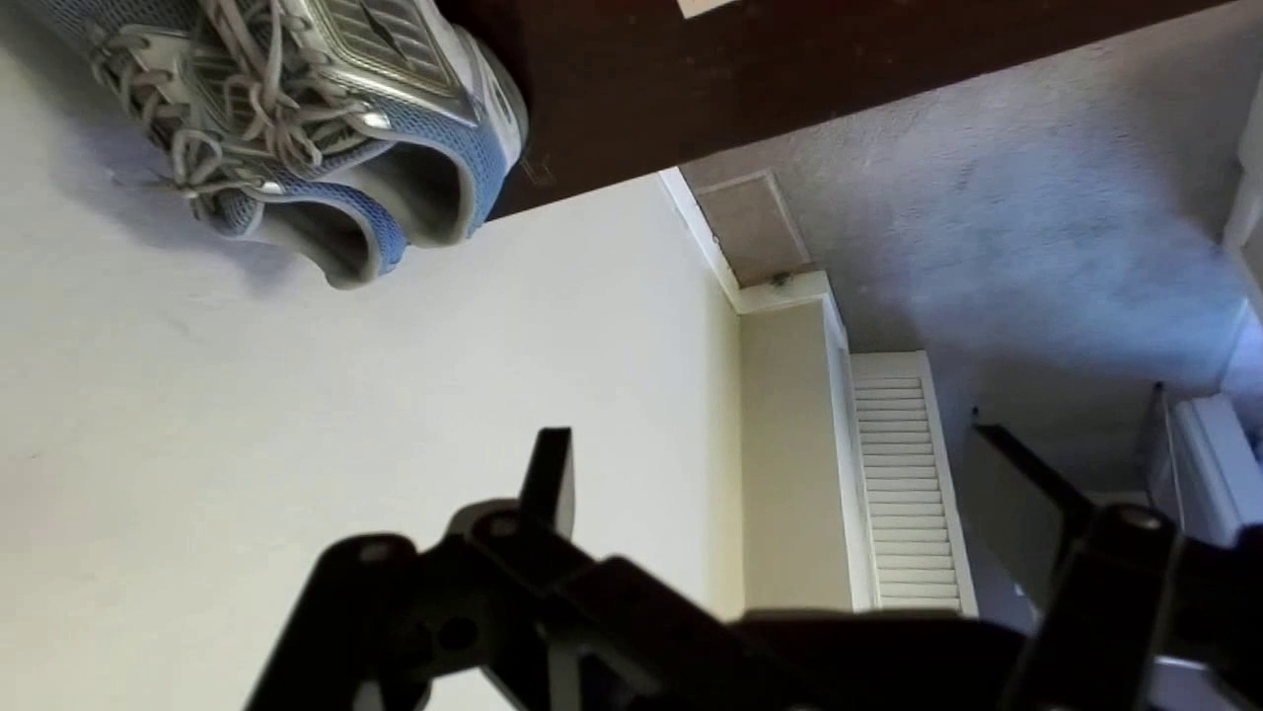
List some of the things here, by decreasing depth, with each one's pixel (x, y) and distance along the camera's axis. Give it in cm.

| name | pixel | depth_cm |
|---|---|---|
| white appliance | [1208, 479] | 217.3 |
| white louvered door | [921, 562] | 188.0 |
| gray blue sneaker | [394, 103] | 36.5 |

